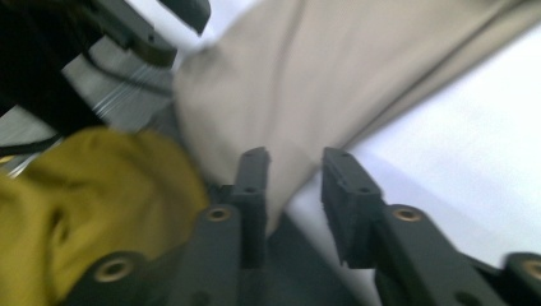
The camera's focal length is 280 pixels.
Q: Which one's nearer, point 146,117 or point 364,92?
A: point 364,92
Q: Give me the range from the camera to point 485,47. Report lengths in m. Just the number.
A: 0.129
Q: Guess how far point 518,161 is from the lens. Report lengths in m. Just the number.
A: 0.108
Q: What distance is point 208,194 from the camera at in m? Just the number.
A: 0.244
